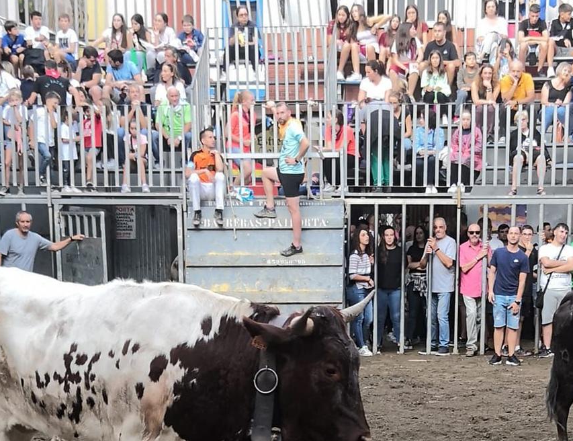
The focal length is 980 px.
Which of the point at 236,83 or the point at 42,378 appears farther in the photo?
the point at 236,83

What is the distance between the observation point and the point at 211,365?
4.99 meters

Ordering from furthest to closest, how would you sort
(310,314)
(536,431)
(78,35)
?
1. (78,35)
2. (536,431)
3. (310,314)

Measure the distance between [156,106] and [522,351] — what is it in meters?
6.26

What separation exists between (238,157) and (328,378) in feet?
29.7

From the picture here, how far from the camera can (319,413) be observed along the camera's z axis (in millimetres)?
4931

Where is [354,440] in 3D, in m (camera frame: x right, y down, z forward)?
(0.35, 1.11, 4.92)

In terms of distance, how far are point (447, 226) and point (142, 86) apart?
505 centimetres

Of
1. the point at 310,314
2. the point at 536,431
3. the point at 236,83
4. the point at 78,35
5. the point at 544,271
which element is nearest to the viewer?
the point at 310,314

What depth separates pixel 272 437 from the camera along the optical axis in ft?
16.4

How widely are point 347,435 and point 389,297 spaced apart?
28.1 feet

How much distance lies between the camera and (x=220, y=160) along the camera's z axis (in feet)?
44.5

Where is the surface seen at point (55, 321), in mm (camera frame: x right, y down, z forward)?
(-1263, 555, 5459)

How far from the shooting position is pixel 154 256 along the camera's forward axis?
15.7 meters

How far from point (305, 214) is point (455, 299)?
7.68 ft

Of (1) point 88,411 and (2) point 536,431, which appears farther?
(2) point 536,431

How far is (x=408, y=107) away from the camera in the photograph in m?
13.6

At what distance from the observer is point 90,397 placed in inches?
205

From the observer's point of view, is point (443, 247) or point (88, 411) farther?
point (443, 247)

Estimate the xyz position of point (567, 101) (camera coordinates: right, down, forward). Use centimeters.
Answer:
(392, -166, 1339)

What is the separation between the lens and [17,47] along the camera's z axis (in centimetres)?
1687

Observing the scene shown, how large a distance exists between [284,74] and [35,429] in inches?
412

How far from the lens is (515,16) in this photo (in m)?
18.2
